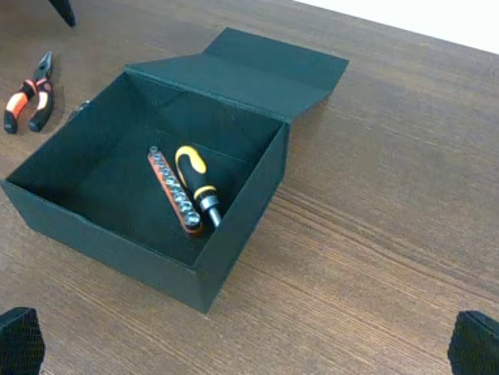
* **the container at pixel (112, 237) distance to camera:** 33.6cm
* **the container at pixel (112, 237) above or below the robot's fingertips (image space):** above
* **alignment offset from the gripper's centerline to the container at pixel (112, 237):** 10.7cm to the left, 11.2cm down
